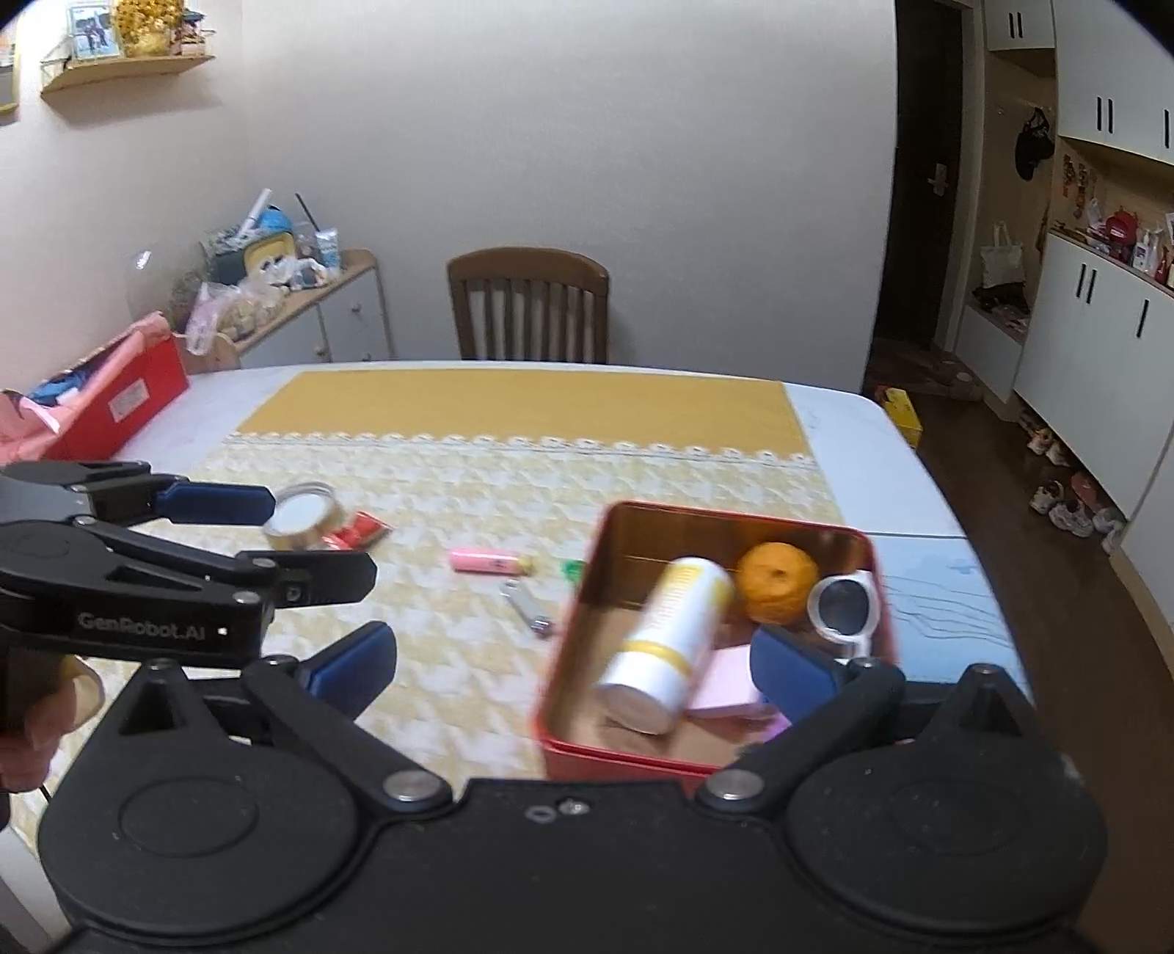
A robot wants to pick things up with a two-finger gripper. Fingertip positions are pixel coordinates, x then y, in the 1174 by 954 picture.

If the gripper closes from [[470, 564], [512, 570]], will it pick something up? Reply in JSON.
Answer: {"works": false, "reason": "too_narrow"}

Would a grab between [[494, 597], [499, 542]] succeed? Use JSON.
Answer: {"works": true}

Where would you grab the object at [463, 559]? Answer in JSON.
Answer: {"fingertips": [[486, 538], [506, 600]]}

